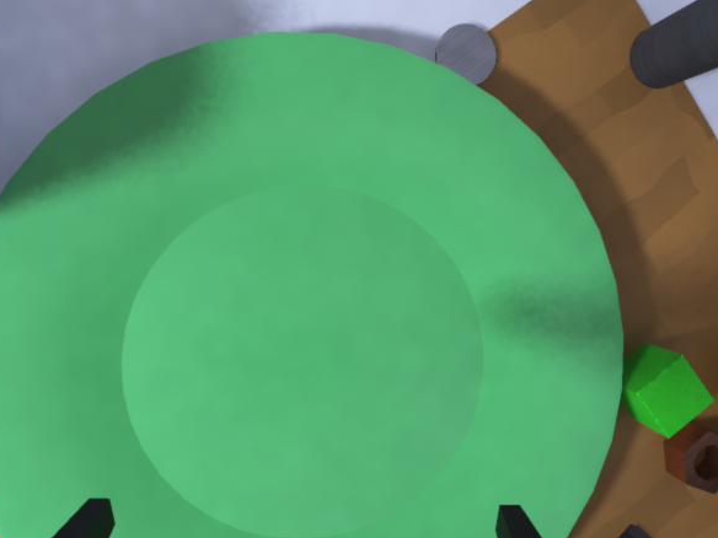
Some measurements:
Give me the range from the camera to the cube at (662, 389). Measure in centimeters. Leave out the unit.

22.4

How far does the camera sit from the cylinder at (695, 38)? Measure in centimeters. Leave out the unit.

20.1

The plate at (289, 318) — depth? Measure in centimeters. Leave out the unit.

22.5

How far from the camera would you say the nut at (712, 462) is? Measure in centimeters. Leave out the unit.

25.2

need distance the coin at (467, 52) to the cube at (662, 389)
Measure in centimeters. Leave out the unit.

16.0

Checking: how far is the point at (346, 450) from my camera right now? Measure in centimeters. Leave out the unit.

23.2

